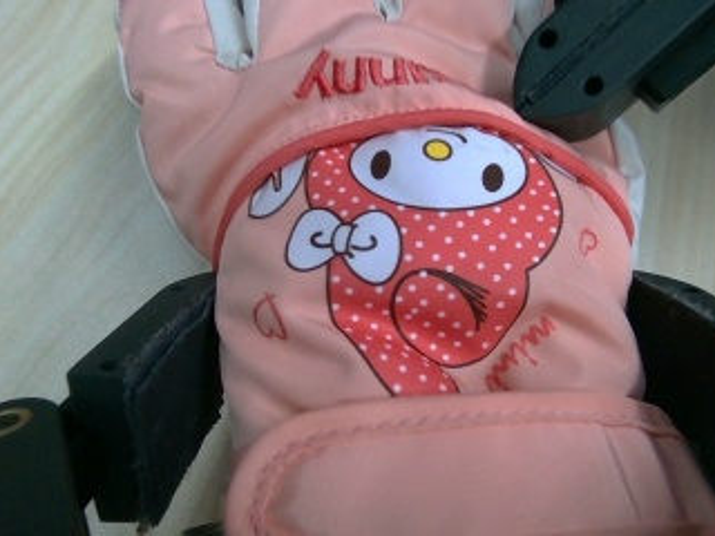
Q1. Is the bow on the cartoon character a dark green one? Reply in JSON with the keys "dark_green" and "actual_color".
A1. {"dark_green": false, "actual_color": "white"}

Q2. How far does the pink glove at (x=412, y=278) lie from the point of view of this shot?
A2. Roughly 0.062 m.

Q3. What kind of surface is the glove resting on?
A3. It is resting on a pale surface that looks like light wood.

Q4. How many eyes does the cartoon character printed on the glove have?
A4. The cartoon character has two eyes.

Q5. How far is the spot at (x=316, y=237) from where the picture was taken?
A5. Estimated at 0.067 m.

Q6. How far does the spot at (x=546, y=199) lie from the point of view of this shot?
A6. Roughly 0.067 m.

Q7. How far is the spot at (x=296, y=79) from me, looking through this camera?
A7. I'd say 0.075 m.

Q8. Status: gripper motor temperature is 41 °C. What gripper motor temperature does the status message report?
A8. The status message reports a gripper motor temperature of 41 °C.

